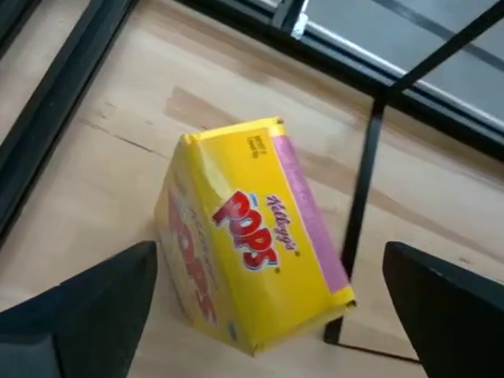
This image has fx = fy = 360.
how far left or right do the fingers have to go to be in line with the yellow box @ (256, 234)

left: 0.2 inches

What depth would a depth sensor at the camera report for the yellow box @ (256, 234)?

about 4.4 inches

